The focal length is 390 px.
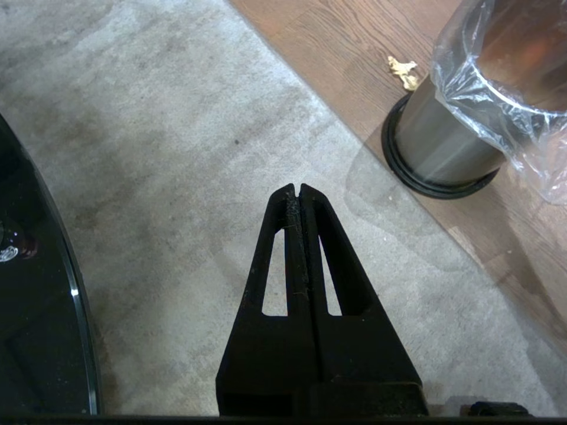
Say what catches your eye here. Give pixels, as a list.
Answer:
- glass tabletop [4,330]

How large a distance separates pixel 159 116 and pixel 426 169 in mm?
534

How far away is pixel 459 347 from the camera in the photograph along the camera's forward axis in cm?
68.1

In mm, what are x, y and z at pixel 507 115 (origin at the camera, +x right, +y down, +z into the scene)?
(258, -112, 456)

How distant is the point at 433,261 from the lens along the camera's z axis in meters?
0.720

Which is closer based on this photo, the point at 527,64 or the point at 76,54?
the point at 527,64

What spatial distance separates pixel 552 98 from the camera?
0.563 m

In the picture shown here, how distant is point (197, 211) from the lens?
0.733 meters

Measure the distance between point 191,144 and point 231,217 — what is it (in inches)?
6.89

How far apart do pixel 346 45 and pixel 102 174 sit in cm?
57.8

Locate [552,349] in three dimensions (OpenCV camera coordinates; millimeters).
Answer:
(469, 240, 686)

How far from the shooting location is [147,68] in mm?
812

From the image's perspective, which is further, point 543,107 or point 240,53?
point 240,53

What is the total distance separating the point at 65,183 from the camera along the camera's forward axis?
0.741 meters

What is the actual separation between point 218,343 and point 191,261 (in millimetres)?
156

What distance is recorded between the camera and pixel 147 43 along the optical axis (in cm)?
82.7

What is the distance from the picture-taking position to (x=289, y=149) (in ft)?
2.529

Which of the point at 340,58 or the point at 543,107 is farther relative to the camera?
the point at 340,58
